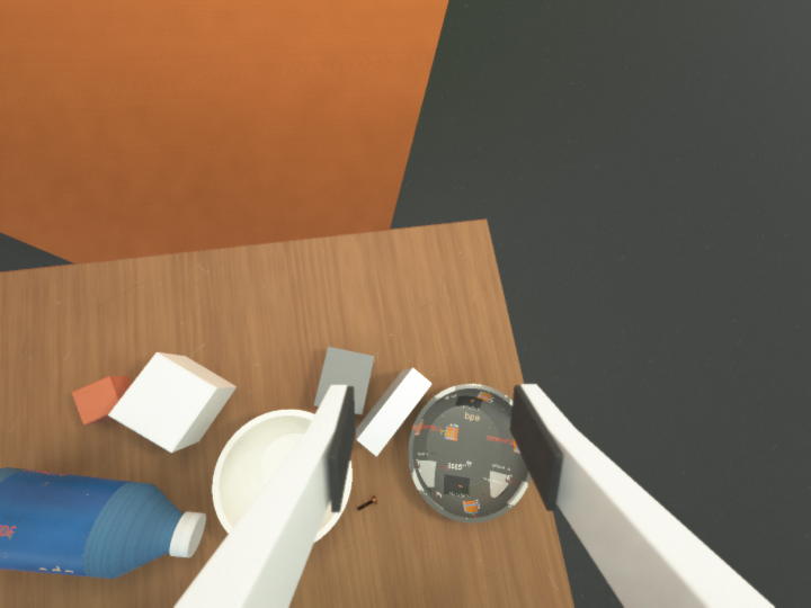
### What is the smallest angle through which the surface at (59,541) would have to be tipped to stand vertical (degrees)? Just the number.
90

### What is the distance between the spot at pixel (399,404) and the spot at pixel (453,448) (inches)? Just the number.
3.9

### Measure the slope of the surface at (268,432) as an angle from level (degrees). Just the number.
57

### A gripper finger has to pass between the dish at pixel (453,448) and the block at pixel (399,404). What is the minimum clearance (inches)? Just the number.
0.5

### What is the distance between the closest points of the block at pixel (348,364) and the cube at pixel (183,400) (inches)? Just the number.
3.0

